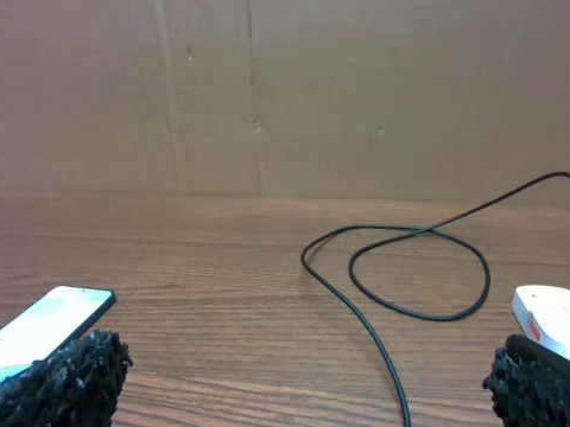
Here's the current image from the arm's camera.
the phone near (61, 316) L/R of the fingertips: left
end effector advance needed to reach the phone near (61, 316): 8.7 in
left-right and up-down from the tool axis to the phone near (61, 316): left 9.8 in; down 6.9 in
